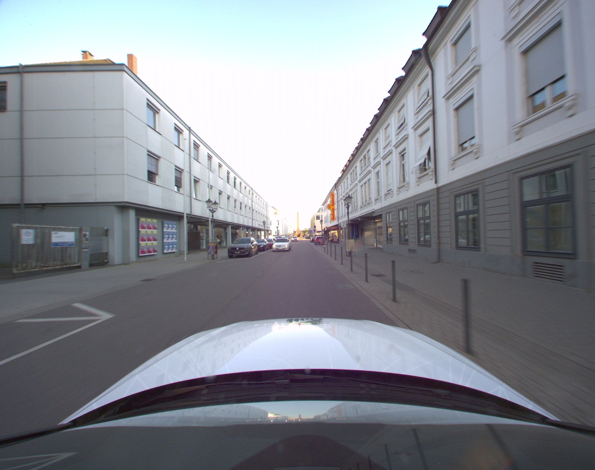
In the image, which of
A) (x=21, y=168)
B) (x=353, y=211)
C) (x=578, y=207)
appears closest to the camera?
(x=578, y=207)

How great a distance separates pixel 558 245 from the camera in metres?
7.00

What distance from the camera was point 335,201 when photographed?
45749 mm

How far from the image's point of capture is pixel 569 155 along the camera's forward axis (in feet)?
19.0

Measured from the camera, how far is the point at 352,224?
34727 mm

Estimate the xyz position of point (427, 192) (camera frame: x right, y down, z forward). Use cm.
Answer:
(694, -225, 1229)

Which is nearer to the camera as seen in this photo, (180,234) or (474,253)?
(474,253)

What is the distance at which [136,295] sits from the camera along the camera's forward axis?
6200 mm

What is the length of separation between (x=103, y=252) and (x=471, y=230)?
1937cm

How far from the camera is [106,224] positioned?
42.8 feet

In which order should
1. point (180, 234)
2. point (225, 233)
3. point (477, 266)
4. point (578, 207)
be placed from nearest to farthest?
1. point (578, 207)
2. point (477, 266)
3. point (180, 234)
4. point (225, 233)

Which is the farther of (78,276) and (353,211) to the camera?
(353,211)

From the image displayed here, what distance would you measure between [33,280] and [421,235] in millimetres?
18304

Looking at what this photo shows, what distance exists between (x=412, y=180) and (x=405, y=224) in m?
3.53

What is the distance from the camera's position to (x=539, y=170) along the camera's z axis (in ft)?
21.4

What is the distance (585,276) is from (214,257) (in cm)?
1720

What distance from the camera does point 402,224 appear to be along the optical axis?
16.0 metres

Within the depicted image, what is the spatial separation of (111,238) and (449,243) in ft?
60.4

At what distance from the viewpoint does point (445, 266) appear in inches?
390

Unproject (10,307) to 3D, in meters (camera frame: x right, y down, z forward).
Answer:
(-6.93, 1.74, 5.30)

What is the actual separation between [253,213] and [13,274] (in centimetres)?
3866

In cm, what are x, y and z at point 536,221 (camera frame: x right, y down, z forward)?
(754, -38, 715)

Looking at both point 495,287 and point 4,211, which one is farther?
point 4,211
